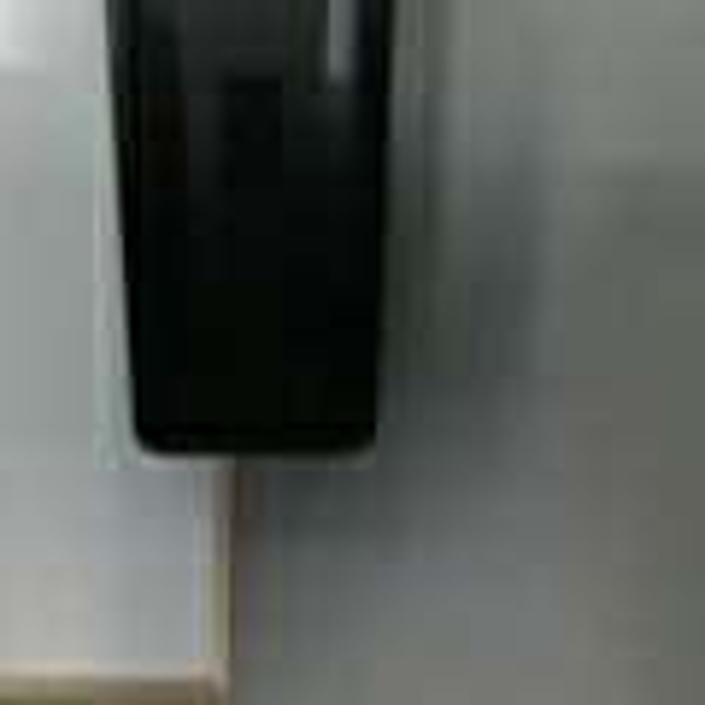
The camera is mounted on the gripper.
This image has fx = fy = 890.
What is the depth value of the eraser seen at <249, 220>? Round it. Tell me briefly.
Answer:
16 centimetres from the camera.
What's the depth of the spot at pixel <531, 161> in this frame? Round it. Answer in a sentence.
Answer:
It's about 21 centimetres away.
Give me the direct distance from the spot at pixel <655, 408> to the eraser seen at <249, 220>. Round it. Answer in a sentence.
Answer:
The distance is about 12 centimetres.
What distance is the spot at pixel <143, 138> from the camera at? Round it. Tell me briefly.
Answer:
16 centimetres, roughly.
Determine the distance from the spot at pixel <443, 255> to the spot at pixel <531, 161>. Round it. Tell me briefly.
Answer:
Just about 3 centimetres.
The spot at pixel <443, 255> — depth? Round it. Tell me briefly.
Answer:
Close to 21 centimetres.
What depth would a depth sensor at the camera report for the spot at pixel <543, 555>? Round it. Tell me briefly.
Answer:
Close to 24 centimetres.
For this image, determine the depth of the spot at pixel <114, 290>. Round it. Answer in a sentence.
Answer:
That's 20 centimetres.
